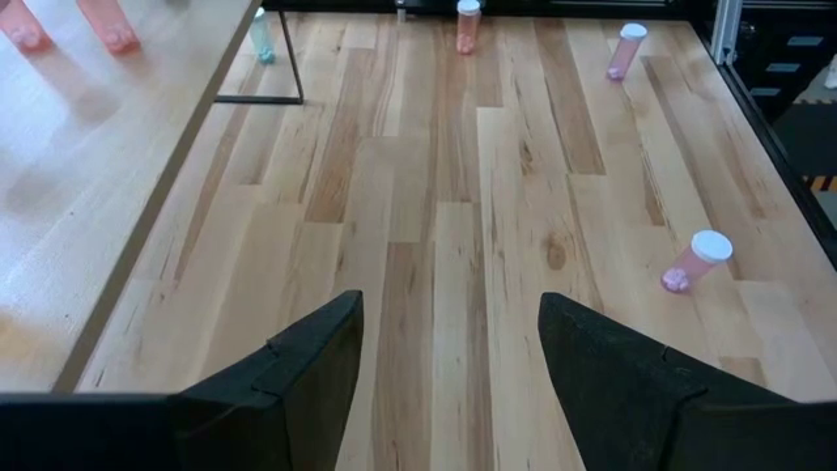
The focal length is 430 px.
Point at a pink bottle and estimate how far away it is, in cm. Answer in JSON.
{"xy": [708, 253], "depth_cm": 31.3}
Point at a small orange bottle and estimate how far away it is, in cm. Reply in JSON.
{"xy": [21, 26], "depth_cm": 29.8}
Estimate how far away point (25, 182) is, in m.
0.229
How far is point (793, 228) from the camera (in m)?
0.401
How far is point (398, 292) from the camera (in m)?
0.362
